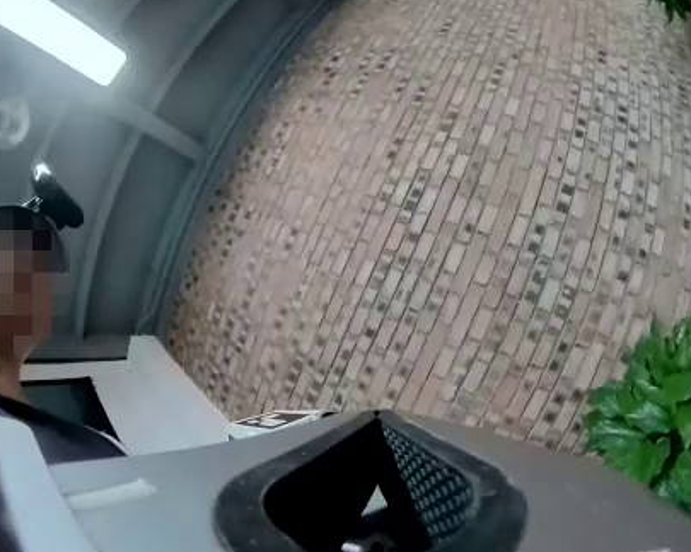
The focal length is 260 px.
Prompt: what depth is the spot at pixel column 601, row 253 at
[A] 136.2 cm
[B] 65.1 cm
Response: [B] 65.1 cm

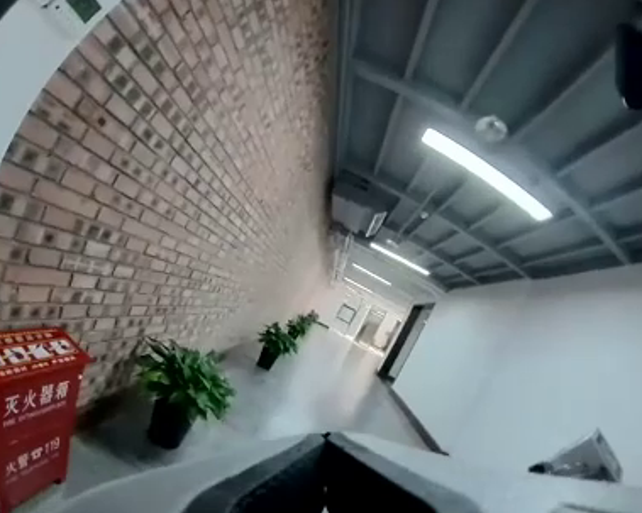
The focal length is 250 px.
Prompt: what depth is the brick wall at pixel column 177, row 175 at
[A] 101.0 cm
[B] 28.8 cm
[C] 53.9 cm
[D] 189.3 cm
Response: [A] 101.0 cm

